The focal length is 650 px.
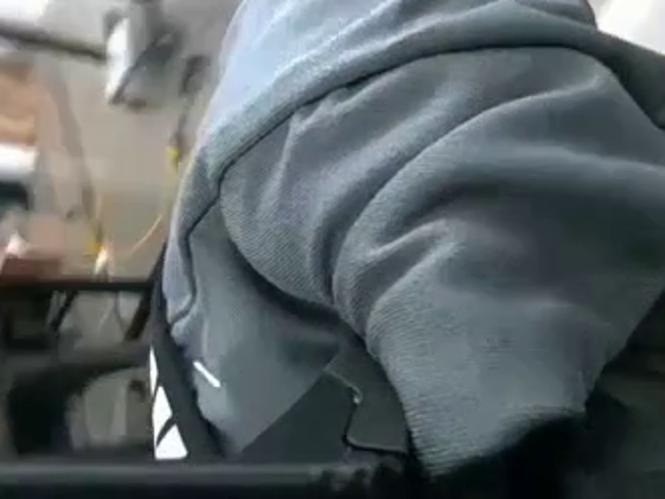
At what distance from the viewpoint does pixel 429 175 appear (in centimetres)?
8.7

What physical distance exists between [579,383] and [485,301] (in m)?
0.014

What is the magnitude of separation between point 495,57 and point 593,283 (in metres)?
0.038

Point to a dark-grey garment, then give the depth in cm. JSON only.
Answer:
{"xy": [531, 201], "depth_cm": 8.7}

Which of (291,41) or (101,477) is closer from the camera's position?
(101,477)

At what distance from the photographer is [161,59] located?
3.168 meters

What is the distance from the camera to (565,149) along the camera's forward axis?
0.091 meters

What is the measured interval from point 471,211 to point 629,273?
0.024 metres

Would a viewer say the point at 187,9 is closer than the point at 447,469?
No

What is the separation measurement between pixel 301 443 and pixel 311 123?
0.054m

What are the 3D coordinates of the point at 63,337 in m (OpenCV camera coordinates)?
(-1.317, 0.429, 3.287)

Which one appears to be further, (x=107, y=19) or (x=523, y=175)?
(x=107, y=19)

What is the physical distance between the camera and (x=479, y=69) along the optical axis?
96mm

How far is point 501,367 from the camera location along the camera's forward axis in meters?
0.071

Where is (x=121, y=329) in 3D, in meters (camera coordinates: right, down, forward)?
(-0.904, 0.342, 2.867)

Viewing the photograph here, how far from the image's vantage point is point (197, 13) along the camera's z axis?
2880 mm

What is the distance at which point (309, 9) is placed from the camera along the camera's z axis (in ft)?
0.377

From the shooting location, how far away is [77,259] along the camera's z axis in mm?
3506
